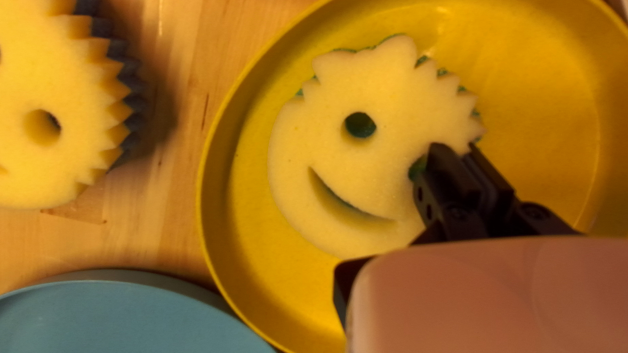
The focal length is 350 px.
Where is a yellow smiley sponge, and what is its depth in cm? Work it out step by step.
Pixel: (380, 106)
Edge pixels: (306, 239), (424, 57)
Size in pixels = √((424 - 306)² + (239 - 57)²) = 217 px
Physical size ≈ 10.0 cm
Depth = focal length · physical size / size in pixels = 350 · 10.0 / 217 = 16.1 cm
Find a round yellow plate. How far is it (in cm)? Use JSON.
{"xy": [535, 52], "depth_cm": 18.0}
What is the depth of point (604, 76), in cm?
18.1
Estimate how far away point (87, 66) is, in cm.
13.9
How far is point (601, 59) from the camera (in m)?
0.176
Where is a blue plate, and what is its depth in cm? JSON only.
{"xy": [101, 310], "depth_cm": 23.4}
